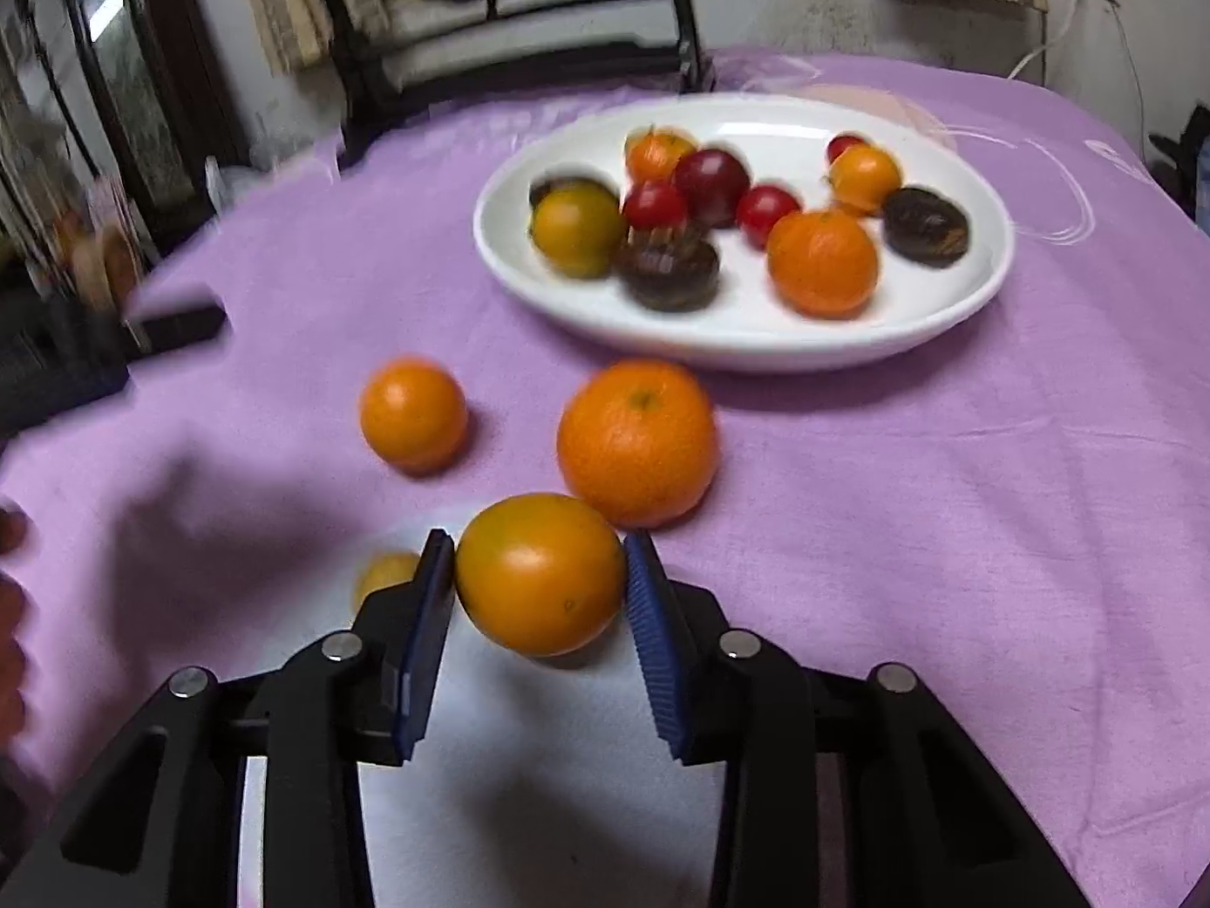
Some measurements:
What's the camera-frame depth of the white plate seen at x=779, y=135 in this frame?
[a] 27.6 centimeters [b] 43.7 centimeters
a
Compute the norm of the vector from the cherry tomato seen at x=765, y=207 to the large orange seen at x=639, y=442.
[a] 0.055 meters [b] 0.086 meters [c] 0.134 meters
c
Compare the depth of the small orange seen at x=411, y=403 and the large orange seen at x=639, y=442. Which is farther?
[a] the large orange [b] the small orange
b
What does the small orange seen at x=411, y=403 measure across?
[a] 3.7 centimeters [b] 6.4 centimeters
a
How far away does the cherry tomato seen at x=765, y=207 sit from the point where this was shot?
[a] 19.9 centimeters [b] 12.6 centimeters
a
